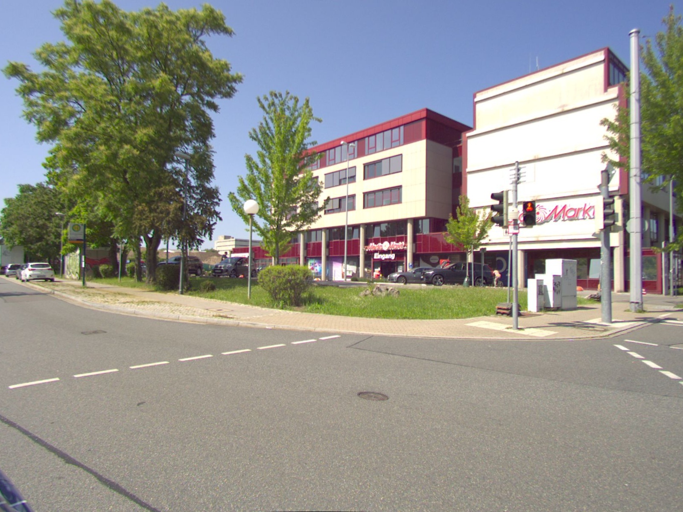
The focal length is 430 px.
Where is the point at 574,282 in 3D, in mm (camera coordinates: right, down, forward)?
(7821, 877, 14746)

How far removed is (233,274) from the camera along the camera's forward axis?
28908 mm

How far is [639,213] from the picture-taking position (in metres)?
14.5

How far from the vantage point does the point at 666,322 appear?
459 inches

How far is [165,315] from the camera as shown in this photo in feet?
36.8

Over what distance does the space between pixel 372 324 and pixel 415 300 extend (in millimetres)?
3688

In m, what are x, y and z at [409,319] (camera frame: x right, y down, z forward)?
(1.71, 1.57, 10.85)

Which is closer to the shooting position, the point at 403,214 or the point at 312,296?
the point at 312,296

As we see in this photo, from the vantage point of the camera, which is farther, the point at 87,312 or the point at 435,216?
the point at 435,216

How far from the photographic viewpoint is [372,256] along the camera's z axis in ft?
175

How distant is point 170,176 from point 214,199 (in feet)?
7.00

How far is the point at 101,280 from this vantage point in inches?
1234

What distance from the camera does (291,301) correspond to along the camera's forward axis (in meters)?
13.3

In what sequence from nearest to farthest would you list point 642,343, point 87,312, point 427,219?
point 642,343, point 87,312, point 427,219

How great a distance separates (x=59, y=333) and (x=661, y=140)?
22.5 m

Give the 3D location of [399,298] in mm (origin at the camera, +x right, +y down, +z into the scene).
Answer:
(1735, 1254, 12871)

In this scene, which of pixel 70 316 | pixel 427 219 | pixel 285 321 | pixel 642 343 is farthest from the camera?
pixel 427 219

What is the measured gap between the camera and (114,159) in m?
17.7

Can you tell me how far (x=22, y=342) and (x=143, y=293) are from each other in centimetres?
1231

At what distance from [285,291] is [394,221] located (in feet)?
125

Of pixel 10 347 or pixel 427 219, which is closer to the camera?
pixel 10 347

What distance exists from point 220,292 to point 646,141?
16.8 m

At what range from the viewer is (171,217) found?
17159 millimetres
